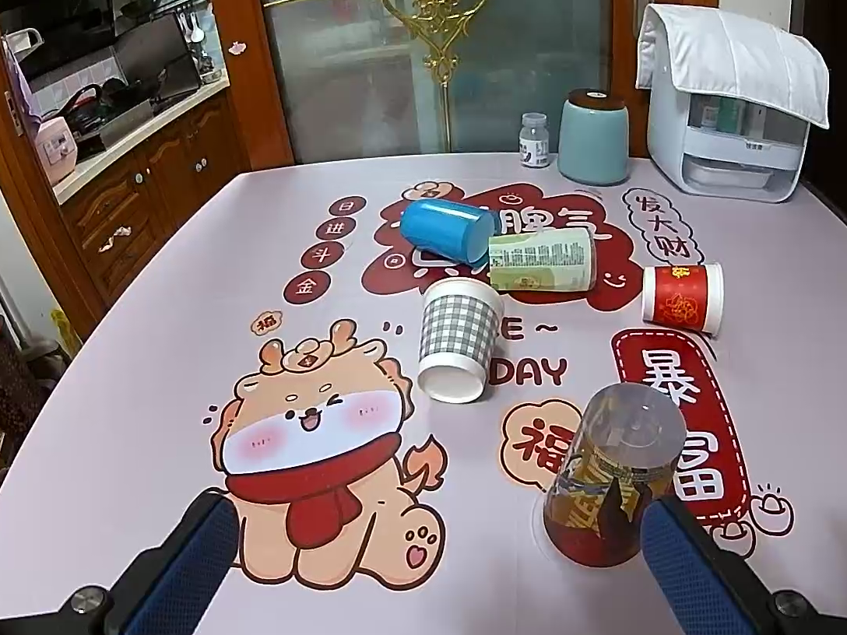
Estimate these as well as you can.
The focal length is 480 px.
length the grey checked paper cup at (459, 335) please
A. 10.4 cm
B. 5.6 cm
A.

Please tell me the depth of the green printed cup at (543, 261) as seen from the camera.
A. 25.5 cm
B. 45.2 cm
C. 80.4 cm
B.

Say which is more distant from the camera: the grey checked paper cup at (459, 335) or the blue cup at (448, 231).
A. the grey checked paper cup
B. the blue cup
B.

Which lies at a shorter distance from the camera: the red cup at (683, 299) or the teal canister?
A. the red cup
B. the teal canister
A.

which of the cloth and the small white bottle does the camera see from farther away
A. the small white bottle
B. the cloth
A.

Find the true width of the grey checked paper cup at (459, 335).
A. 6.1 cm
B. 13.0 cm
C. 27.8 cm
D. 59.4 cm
A.

